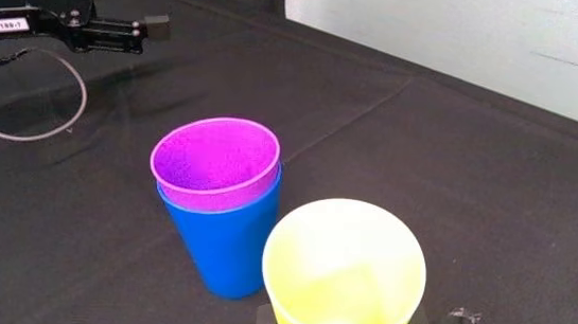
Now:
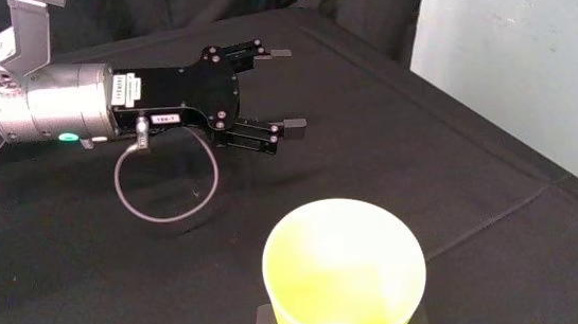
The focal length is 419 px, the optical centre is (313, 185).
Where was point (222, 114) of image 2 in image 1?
[75, 13]
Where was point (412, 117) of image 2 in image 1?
[287, 47]
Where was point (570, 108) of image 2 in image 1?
[431, 44]
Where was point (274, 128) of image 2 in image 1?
[135, 24]
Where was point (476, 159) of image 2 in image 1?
[350, 70]
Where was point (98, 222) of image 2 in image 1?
out of view
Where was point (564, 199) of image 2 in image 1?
[429, 86]
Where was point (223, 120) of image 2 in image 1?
[76, 17]
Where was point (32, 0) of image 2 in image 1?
out of view
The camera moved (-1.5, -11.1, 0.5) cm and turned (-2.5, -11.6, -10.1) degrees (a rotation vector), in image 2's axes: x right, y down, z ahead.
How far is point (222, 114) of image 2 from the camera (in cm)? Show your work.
Same point in image 1: (75, 13)
Lens distortion: small
Corrected for the turn = (75, 13) rotated by (2.5, 11.6, 10.1) degrees = (205, -24)
Shift in y = -24 - 114 = -138 px
Pixels from centre = -24 - 185 = -209 px
Depth = (focal length * move down - pixels from centre * move ahead) / shift = (419 * (-11.1) - (-209) * 0.5) / (-138) = (-4650.9 - (-104.5)) / (-138) = -4546.4 / (-138) = 32.9 cm
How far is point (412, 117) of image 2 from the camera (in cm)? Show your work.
Same point in image 1: (287, 47)
Lens distortion: small
Corrected for the turn = (287, 47) rotated by (2.5, 11.6, 10.1) degrees = (399, 29)
Shift in y = 29 - 117 = -88 px
Pixels from centre = 29 - 185 = -156 px
Depth = (focal length * move down - pixels from centre * move ahead) / shift = (419 * (-11.1) - (-156) * 0.5) / (-88) = (-4650.9 - (-78)) / (-88) = -4572.9 / (-88) = 52.0 cm
